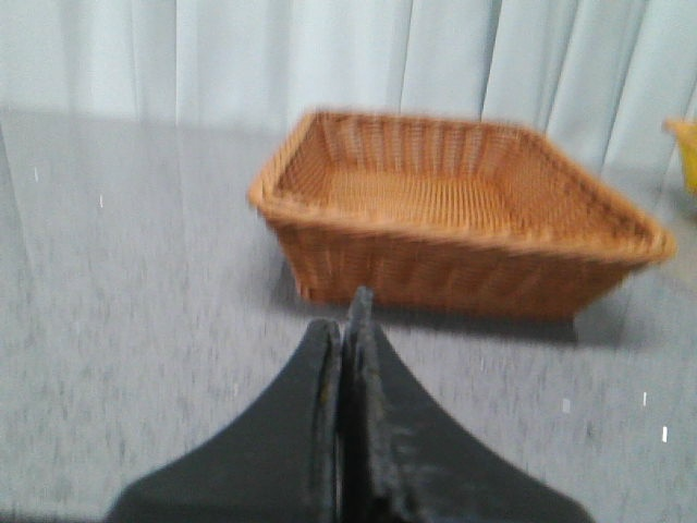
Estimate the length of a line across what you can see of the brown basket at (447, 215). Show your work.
Actual span ~ 23.5 cm
Edge pixels: (249, 199), (670, 234)
Span in pixels = sqrt((670 - 249)**2 + (234 - 199)**2) = 422 px
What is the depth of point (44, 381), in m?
0.242
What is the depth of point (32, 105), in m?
0.751
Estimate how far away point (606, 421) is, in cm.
25.0
